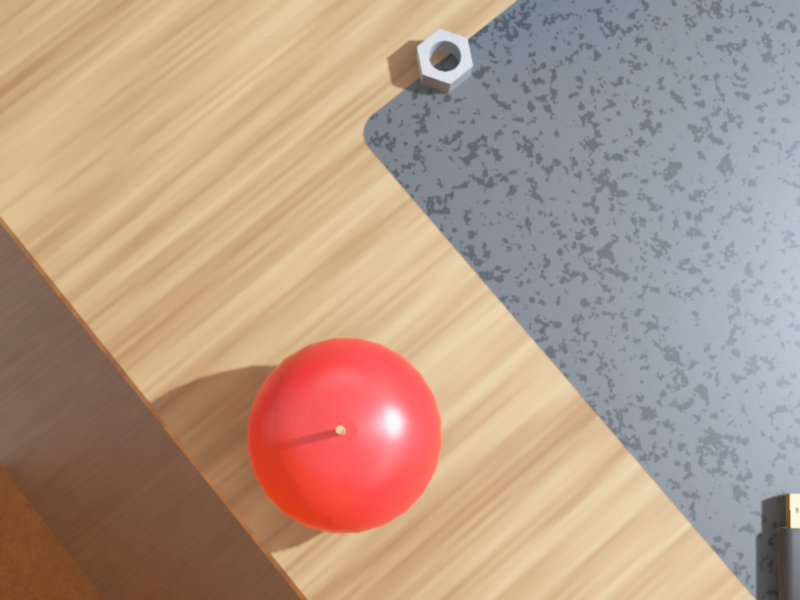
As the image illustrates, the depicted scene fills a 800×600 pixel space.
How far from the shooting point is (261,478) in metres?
0.334

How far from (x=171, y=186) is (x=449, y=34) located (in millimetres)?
120

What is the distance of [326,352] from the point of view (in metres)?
0.334

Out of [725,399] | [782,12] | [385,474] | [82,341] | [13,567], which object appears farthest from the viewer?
[82,341]

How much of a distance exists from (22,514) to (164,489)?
131 mm

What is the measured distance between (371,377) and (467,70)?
5.23 inches

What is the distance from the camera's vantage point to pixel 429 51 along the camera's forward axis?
0.393 metres

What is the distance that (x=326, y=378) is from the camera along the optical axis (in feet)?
1.068

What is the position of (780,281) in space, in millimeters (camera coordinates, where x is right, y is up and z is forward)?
(143, 7, 390)

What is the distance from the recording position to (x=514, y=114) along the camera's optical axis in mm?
399

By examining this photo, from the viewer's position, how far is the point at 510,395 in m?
0.381

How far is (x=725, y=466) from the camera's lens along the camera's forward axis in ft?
1.240

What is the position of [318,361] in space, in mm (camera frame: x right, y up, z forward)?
(-26, -20, 331)

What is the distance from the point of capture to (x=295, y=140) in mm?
396

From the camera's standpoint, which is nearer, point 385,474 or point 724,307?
point 385,474

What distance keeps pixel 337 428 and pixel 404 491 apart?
3.6 centimetres

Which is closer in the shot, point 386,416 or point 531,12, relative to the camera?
point 386,416
